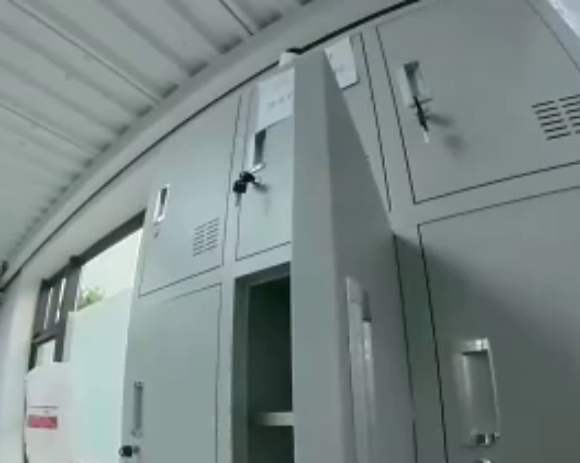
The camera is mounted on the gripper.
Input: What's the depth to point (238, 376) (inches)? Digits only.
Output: 18.0
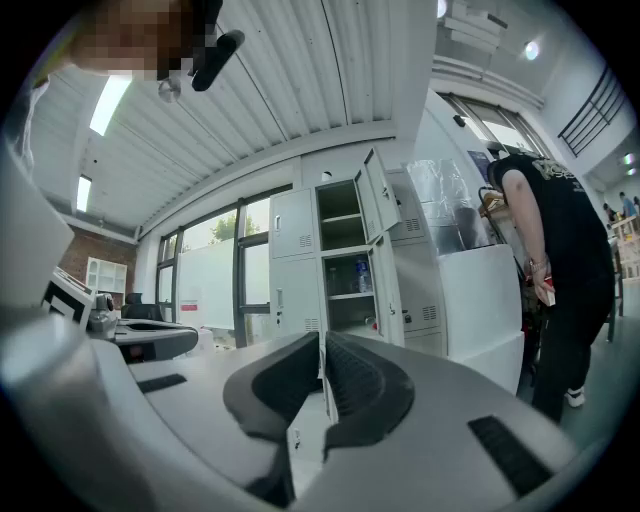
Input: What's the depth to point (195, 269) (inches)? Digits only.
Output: 83.5
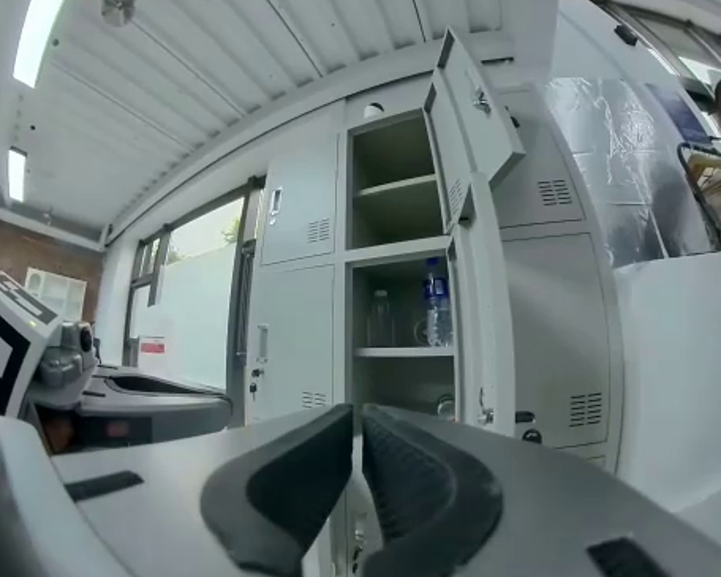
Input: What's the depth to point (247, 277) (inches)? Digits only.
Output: 68.9
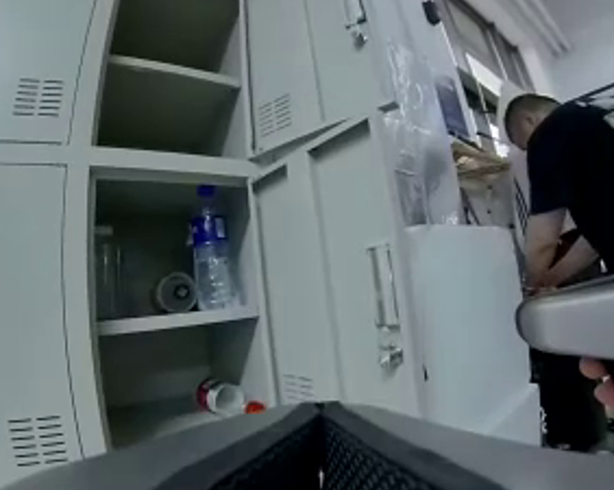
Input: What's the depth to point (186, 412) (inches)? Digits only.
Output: 24.2
